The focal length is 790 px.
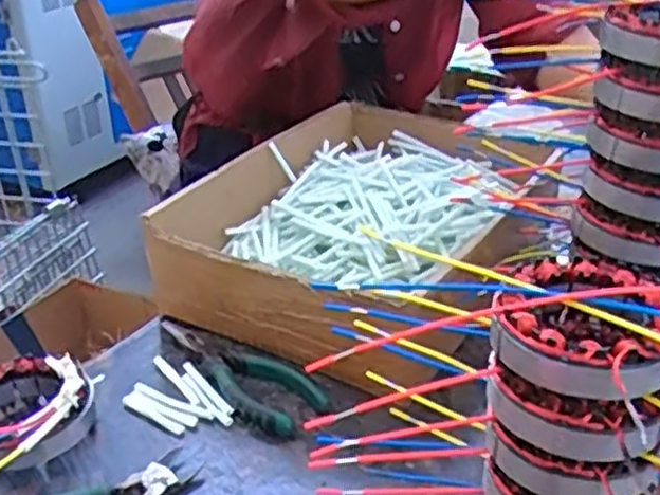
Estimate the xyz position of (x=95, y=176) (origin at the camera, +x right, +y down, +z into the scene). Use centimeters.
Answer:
(-62.2, -19.0, 212.6)

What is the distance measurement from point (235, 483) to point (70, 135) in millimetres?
1714

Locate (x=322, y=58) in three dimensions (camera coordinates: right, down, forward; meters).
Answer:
(-0.010, -0.229, 0.961)

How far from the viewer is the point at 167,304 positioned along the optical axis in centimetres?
63.8

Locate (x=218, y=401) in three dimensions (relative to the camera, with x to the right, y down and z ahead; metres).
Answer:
(-0.077, 0.107, 0.552)

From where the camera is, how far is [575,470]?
36.4 cm

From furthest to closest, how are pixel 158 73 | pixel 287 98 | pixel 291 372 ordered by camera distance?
pixel 158 73
pixel 287 98
pixel 291 372

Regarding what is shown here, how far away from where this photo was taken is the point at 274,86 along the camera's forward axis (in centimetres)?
94.6

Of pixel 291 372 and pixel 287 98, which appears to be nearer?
pixel 291 372

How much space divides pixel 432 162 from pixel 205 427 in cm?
34.8

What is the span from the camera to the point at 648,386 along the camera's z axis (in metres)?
0.336

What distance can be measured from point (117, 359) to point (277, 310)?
131 mm

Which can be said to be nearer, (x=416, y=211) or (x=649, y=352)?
(x=649, y=352)

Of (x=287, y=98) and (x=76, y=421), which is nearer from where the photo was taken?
(x=76, y=421)

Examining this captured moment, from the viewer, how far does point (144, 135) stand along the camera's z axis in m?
1.225

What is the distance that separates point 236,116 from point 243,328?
1.565 ft

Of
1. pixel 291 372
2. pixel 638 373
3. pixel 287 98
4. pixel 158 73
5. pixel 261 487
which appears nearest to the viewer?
pixel 638 373

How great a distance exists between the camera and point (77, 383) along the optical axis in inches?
20.55

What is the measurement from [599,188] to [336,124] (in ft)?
1.100

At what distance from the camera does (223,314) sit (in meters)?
0.609

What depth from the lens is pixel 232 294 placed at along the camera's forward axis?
1.931ft

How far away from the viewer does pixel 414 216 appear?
676 millimetres

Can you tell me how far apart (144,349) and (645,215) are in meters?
0.373
